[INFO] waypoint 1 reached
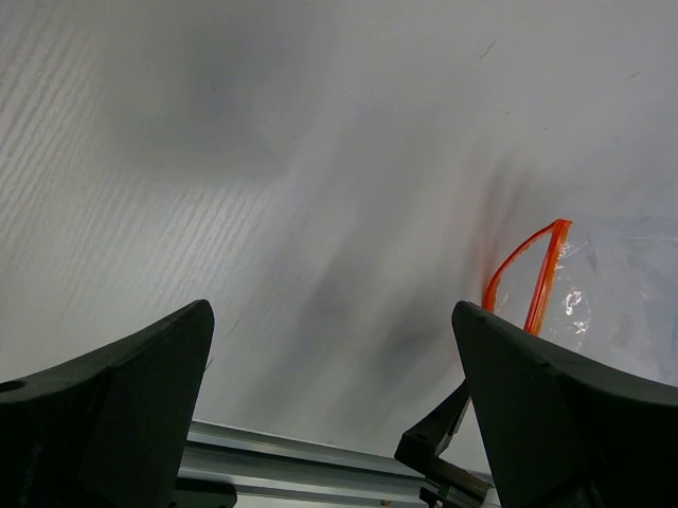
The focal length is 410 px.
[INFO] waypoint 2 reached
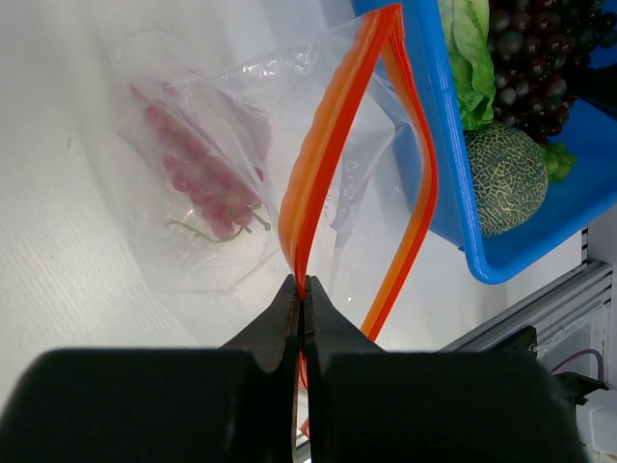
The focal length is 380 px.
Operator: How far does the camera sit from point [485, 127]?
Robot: Roughly 13.8 inches from the viewpoint.
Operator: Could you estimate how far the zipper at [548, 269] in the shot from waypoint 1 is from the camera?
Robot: Its depth is about 10.9 inches.
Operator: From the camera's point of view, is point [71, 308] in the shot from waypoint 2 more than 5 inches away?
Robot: Yes.
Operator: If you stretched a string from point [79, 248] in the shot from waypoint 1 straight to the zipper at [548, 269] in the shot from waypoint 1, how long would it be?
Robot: Straight line: 11.2 inches.
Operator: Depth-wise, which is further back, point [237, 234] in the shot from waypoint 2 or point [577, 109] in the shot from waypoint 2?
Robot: Point [577, 109] in the shot from waypoint 2 is more distant.
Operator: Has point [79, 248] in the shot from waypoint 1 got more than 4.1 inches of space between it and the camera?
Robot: Yes.
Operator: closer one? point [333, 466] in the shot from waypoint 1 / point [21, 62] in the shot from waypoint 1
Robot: Point [21, 62] in the shot from waypoint 1 is closer to the camera.
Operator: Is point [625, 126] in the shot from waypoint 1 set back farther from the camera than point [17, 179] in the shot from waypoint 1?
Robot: Yes.
